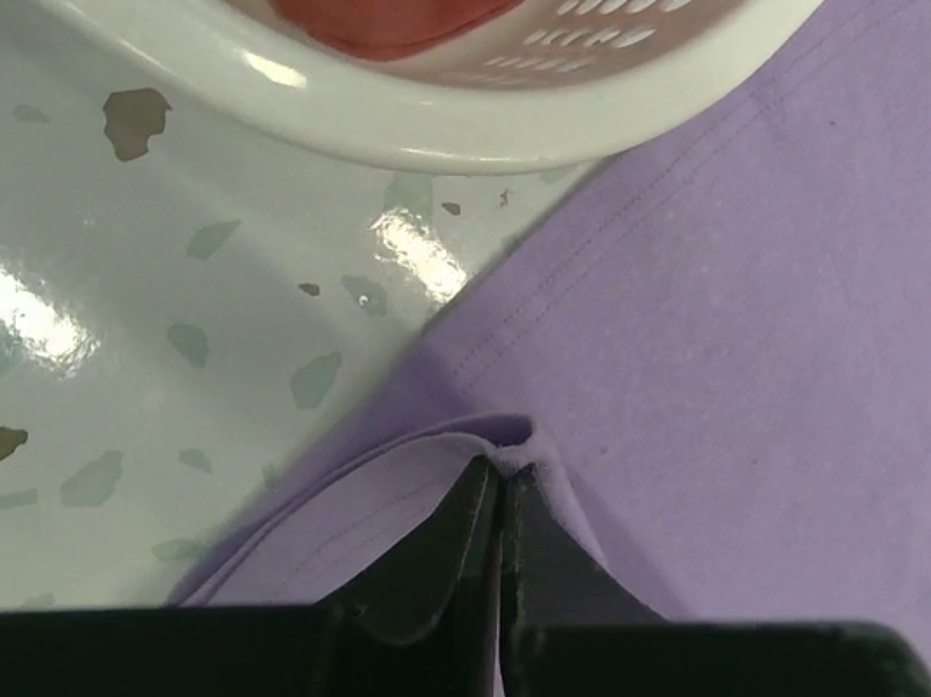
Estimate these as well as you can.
the basket at (666, 40) lateral offset from jaws (mm; use signs: + is left): -28
lens-to-basket at (666, 40) distance (mm): 104
